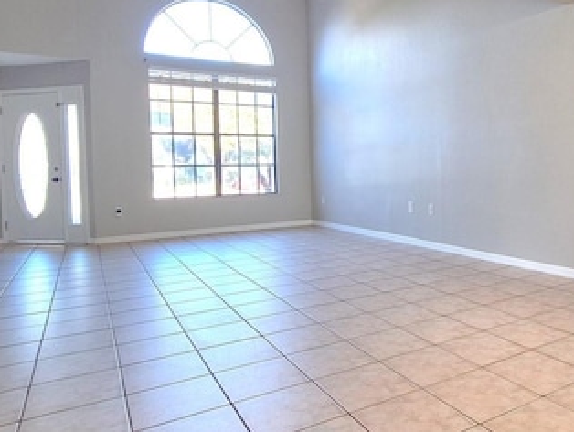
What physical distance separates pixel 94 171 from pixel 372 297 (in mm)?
4610

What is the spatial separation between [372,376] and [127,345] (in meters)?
1.44

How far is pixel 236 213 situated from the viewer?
740 cm

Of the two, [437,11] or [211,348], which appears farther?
[437,11]

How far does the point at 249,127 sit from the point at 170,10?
6.27 feet

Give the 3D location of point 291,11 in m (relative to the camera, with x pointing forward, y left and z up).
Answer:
(7.33, -0.13, 3.22)

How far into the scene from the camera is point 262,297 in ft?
12.1

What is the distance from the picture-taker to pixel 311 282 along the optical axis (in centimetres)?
400

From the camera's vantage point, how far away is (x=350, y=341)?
2.65 m

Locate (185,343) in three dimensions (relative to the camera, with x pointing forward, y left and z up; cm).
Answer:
(288, 50, -68)

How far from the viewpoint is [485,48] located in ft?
13.1

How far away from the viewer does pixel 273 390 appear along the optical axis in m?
2.18

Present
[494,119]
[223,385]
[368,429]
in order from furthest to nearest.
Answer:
[494,119] > [223,385] > [368,429]

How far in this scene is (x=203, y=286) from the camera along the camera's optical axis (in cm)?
415

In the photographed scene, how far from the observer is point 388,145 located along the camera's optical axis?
5.57m

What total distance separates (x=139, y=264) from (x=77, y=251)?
142 cm

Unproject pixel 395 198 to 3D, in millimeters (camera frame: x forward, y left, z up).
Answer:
(5550, -1347, 220)

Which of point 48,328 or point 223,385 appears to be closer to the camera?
point 223,385

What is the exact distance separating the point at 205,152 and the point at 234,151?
1.39ft

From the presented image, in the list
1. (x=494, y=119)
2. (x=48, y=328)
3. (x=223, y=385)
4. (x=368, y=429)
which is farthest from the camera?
(x=494, y=119)

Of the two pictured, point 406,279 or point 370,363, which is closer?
point 370,363

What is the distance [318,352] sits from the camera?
8.34ft

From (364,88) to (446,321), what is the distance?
12.9ft
